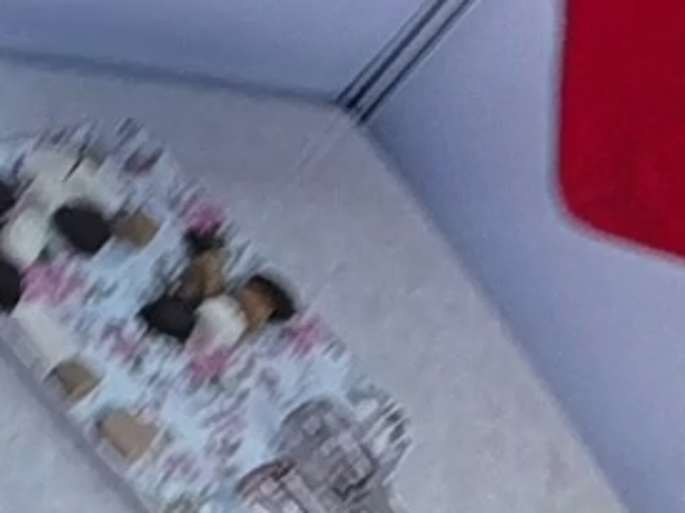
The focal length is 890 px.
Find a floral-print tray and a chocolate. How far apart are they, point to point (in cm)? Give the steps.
Floral-print tray: pixel (116, 279), depth ≈ 51.3 cm
Chocolate: pixel (78, 221), depth ≈ 50.0 cm
Difference across the image ≈ 3.9 cm
Depth difference = 51.3 − 50.0 = 1.3 cm
Straight-line distance = √(difference across the image² + depth difference²) = √(3.9² + 1.3²) = 4.1 cm
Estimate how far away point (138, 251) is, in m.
0.541
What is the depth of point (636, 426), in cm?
77.8
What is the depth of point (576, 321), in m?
0.817
